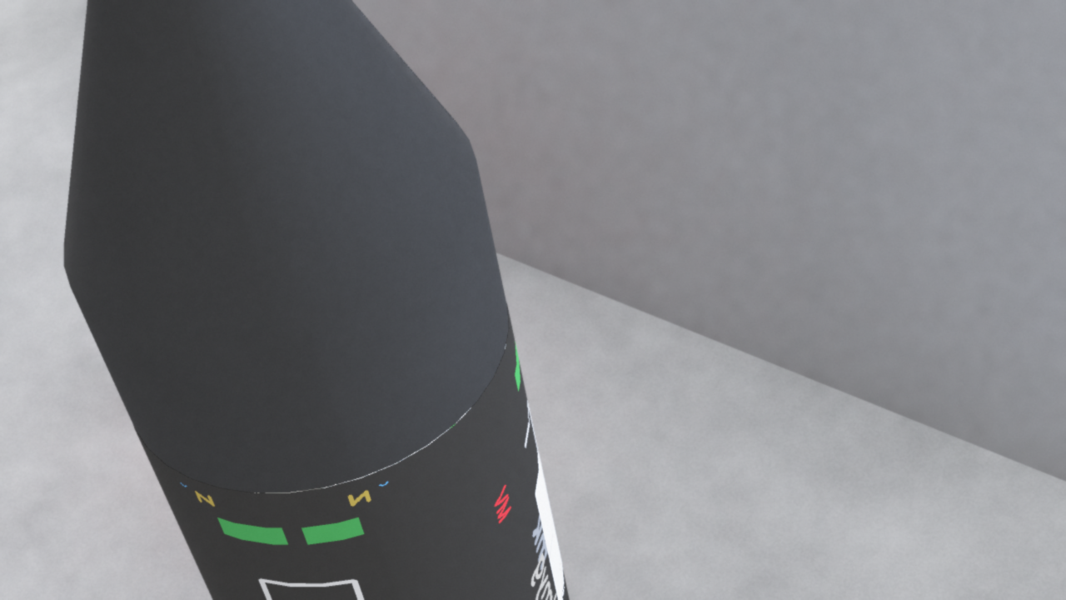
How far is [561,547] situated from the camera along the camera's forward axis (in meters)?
0.453

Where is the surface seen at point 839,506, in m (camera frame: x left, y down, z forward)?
(-0.088, 0.059, 0.449)

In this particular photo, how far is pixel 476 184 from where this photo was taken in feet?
0.912

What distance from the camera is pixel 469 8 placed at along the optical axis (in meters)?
0.481

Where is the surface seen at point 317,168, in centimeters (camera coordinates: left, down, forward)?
(3.4, -2.1, 25.0)

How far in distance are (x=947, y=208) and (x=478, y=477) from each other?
172 mm

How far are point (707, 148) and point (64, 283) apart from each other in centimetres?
25.9

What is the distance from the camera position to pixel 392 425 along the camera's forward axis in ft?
0.901

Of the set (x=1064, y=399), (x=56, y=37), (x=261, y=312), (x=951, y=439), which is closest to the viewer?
(x=261, y=312)

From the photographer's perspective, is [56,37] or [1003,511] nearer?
[1003,511]

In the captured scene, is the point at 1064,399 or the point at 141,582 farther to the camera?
the point at 141,582

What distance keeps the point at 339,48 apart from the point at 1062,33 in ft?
0.602

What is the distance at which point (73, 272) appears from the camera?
0.270 meters

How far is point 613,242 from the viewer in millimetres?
509

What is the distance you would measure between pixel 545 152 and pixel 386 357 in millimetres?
245

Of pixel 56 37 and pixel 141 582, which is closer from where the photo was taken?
pixel 141 582

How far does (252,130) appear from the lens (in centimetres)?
24.4

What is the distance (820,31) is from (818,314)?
0.100 meters

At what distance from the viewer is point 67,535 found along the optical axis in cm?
48.4

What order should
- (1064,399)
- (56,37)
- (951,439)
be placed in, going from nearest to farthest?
1. (1064,399)
2. (951,439)
3. (56,37)

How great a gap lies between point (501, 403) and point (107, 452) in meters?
0.250

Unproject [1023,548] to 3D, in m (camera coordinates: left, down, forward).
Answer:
(-0.134, 0.068, 0.429)

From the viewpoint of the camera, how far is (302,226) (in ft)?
0.821
